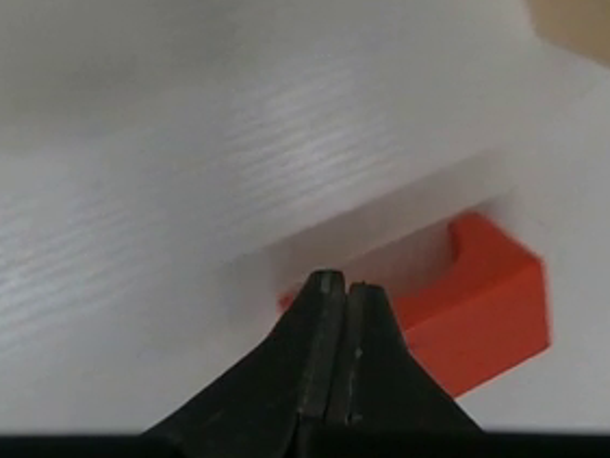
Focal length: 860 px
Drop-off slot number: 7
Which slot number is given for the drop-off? The drop-off slot is number 7.
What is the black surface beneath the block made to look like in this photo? The surface beneath the block isn't black; it is a pale, whitish-grey.
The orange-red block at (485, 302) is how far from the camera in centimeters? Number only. 19.9
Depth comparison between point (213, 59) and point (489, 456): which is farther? point (213, 59)
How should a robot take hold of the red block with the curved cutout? It should squeeze the block gently across two opposite flat sides, away from the curved cutout.
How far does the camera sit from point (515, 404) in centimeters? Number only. 26.7
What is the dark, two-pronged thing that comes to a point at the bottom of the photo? It is a pair of gripper fingers.
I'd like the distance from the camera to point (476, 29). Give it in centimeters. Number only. 20.1
